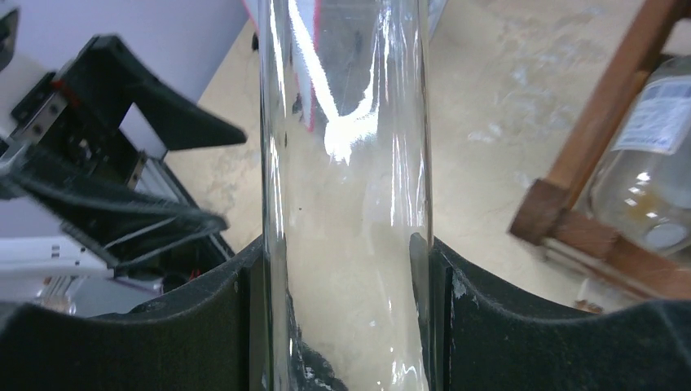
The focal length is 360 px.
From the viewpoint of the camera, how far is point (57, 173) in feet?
0.638

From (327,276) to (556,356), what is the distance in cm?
8.8

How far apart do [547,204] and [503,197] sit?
27.8 cm

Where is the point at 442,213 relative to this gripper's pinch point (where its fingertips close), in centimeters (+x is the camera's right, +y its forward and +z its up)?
(11.7, 30.0, 0.1)

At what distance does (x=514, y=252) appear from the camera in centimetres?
40.1

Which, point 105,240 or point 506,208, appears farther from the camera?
point 506,208

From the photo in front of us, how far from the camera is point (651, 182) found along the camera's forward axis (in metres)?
0.295

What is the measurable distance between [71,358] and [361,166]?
0.334 feet

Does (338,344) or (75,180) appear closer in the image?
(338,344)

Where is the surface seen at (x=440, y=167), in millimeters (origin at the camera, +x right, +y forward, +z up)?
(115, 462, 45)

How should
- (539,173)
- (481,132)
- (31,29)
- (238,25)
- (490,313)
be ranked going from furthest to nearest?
1. (238,25)
2. (31,29)
3. (481,132)
4. (539,173)
5. (490,313)

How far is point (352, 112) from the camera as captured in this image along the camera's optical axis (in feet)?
0.427

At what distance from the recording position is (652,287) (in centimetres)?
14.7

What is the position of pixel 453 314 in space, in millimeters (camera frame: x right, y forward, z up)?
(26, 89, -28)

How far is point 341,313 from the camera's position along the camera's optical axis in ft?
0.422

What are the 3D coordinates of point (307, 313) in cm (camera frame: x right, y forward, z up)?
(-1.6, 12.8, -4.0)

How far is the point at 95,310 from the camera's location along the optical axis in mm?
759

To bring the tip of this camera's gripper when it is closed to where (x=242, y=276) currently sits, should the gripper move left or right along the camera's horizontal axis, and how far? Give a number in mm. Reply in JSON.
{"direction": "left", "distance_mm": 28}

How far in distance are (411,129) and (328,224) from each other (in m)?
0.047

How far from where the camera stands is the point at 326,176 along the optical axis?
13.0 centimetres

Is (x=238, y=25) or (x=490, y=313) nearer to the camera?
(x=490, y=313)

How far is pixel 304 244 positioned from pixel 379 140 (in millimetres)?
47

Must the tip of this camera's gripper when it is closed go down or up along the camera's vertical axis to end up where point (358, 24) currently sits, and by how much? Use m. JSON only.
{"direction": "up", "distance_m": 0.080}

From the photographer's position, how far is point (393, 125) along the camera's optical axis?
5.18 inches

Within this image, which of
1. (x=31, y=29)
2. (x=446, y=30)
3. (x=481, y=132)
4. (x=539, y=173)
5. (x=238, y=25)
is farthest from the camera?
(x=238, y=25)

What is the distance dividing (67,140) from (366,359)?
245mm

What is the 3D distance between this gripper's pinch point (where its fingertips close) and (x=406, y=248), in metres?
0.029
